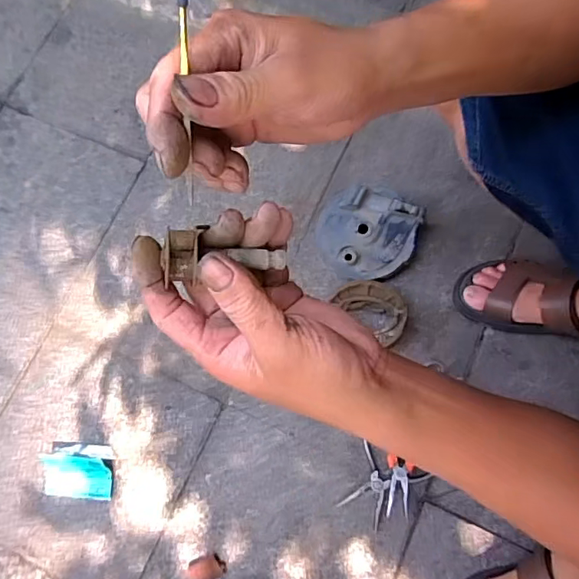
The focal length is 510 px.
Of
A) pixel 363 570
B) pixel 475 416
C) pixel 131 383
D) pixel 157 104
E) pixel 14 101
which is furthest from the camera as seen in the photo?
pixel 14 101

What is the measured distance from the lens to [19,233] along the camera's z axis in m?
0.828

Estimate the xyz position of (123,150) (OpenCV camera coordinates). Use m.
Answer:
(-0.281, -0.237, 0.854)

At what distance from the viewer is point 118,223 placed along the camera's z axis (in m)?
0.816

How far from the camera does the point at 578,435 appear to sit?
345mm

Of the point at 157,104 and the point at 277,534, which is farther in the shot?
the point at 277,534

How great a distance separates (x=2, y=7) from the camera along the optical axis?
93.5 centimetres

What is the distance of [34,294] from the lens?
0.803 metres

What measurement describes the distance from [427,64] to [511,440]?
0.236 meters

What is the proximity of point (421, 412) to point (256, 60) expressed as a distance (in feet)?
0.695

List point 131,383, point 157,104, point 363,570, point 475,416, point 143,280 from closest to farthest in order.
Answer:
point 157,104 < point 143,280 < point 475,416 < point 363,570 < point 131,383

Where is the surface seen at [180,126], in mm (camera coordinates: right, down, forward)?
(-48, -73, 223)

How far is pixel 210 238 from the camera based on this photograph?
0.894 ft

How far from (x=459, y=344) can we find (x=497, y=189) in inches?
12.65

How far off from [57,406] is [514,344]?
66.9cm

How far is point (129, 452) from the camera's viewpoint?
2.402 feet

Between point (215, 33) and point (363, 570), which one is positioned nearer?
point (215, 33)

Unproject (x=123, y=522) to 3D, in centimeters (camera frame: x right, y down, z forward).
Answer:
(-22.7, 31.8, 70.8)

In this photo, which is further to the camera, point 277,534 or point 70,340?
point 70,340

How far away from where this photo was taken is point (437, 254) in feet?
2.513

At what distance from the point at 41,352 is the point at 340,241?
48.5 centimetres

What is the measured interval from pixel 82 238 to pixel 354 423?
66.8cm

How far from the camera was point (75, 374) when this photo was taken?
2.517 feet
